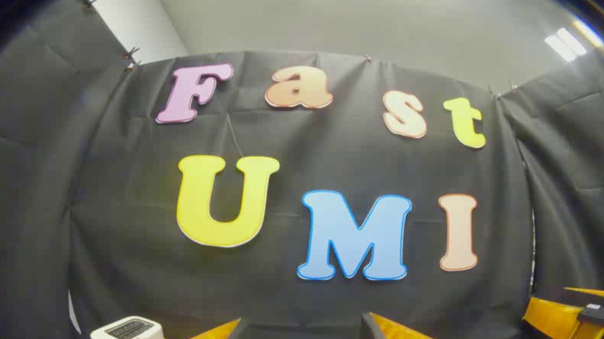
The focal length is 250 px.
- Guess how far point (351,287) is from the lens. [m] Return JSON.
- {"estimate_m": 0.679}
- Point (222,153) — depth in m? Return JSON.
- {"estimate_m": 0.832}
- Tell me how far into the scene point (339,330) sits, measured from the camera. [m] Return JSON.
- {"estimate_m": 0.619}
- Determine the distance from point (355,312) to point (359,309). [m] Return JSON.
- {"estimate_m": 0.019}
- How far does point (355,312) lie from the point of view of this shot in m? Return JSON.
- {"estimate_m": 0.644}
